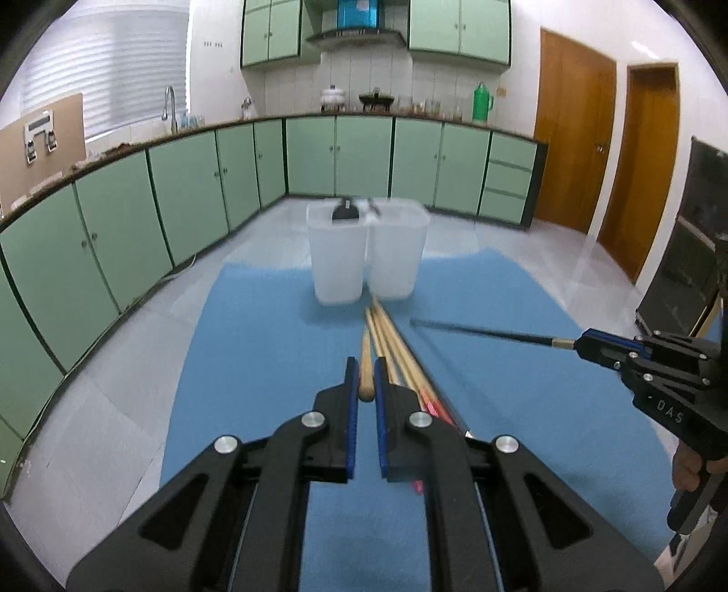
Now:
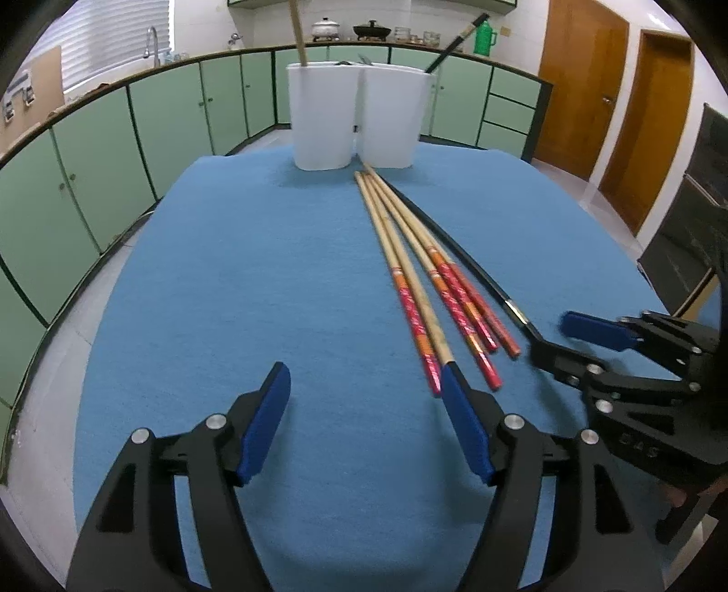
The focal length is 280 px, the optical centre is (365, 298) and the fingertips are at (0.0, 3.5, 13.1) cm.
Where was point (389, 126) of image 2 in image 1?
[393, 266]
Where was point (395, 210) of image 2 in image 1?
[396, 350]
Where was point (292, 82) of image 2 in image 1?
[313, 225]
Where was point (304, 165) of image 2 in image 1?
[324, 300]
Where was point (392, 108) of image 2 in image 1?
[396, 254]
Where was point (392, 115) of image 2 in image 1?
[395, 260]
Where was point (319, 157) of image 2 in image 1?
[336, 294]
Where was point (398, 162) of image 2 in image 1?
[401, 294]
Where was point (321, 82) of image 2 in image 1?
[338, 239]
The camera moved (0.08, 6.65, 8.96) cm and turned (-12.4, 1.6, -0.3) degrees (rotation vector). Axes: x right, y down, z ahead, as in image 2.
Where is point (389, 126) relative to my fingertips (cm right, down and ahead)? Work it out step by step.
In image 1: (393, 266)
Lens distortion: too large to triangulate
Estimated depth ≈ 25.6 cm
Right of the camera ≈ 2.5 cm
Down from the camera ≈ -18.2 cm
Offset = (right, down, depth) − fingertips = (2.5, -18.2, 25.6) − (0.0, 3.5, 13.1) = (2.5, -21.7, 12.5) cm
Between the fingers? no
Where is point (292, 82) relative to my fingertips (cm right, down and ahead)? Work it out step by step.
In image 1: (313, 225)
Lens distortion: too large to triangulate
Estimated depth ≈ 20.1 cm
Right of the camera ≈ -7.0 cm
Down from the camera ≈ -20.6 cm
Offset = (right, down, depth) − fingertips = (-7.0, -20.6, 20.1) − (0.0, 3.5, 13.1) = (-7.0, -24.1, 7.0) cm
Between the fingers? no
